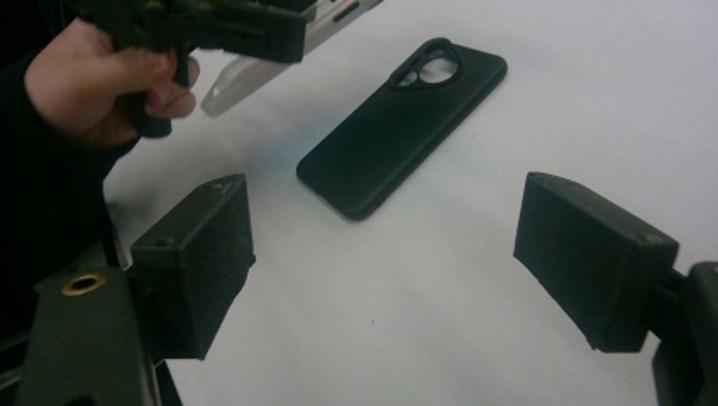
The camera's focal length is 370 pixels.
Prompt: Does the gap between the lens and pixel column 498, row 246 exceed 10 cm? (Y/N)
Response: Y

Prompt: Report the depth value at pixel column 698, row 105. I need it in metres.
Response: 0.204

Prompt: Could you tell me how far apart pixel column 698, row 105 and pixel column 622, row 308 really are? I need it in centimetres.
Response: 20.6

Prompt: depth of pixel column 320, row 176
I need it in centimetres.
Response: 26.3

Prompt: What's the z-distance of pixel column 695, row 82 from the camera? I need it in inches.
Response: 8.4

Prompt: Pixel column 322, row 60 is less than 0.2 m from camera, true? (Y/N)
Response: N

